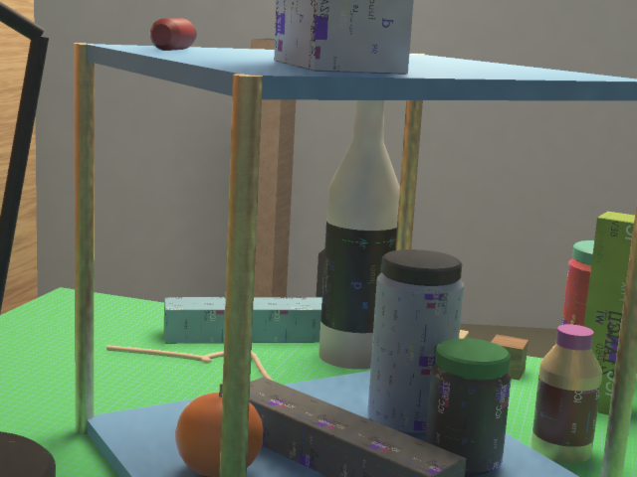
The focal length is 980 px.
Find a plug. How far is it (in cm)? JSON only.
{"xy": [172, 34], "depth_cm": 72.2}
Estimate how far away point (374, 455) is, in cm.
72.3
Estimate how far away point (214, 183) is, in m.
4.163
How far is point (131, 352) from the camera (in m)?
1.037
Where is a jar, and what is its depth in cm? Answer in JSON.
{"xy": [411, 333], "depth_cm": 81.5}
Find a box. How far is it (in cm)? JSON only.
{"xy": [267, 320], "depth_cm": 108.6}
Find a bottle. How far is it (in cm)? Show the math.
Pixel: (357, 240)
Edges: (326, 231), (395, 236)
Size in the image = sqrt((395 - 326)^2 + (236 - 231)^2) = 69 px
Real size ≈ 7.2 cm
Distance = focal length * real size / size in the image = 980 * 7.2 / 69 = 102.3 cm
